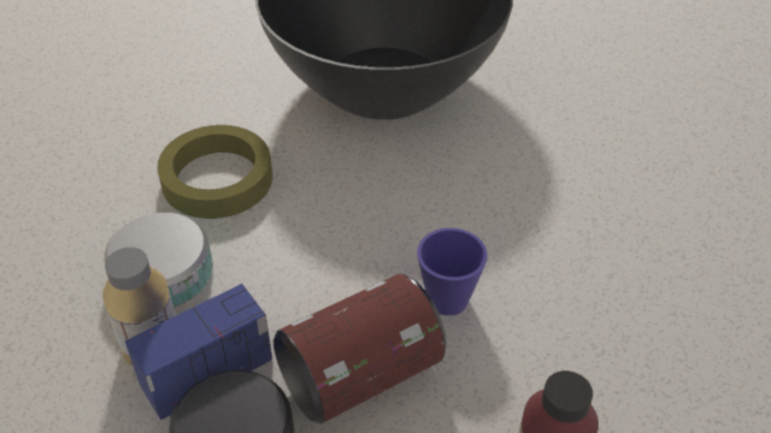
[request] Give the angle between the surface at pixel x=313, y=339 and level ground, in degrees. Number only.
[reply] 2
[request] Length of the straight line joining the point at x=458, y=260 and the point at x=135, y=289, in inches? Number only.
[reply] 10.1
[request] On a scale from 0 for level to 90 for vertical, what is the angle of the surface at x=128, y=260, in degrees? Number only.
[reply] 0
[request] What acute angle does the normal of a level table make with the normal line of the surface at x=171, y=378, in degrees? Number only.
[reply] 90
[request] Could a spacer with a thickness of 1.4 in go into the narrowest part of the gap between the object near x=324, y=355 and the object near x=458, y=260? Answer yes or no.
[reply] No.
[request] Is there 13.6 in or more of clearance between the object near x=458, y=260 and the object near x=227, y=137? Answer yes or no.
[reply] No.
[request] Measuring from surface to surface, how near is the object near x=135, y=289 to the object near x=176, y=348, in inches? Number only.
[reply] 0.3
